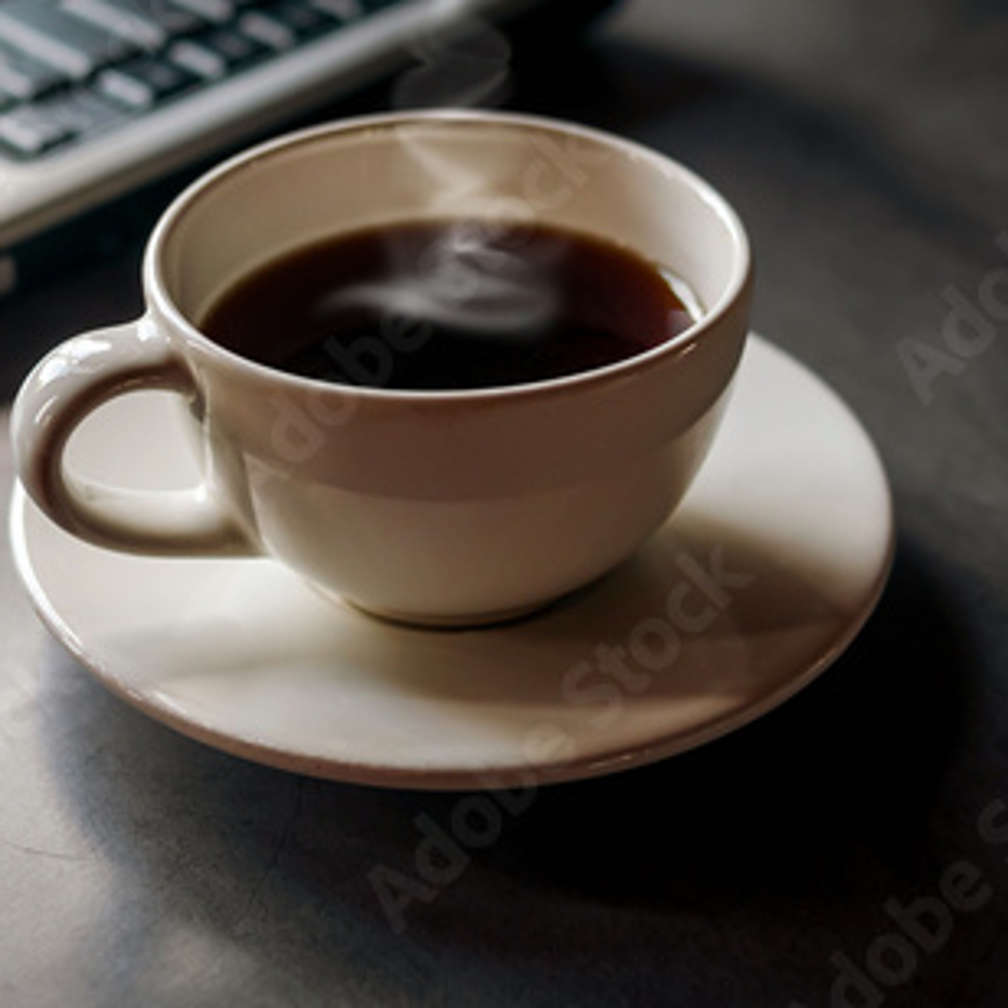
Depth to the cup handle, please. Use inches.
17 inches
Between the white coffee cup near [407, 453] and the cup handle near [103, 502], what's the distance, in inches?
2 inches
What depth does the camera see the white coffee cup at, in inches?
16 inches
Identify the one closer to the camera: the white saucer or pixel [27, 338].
The white saucer
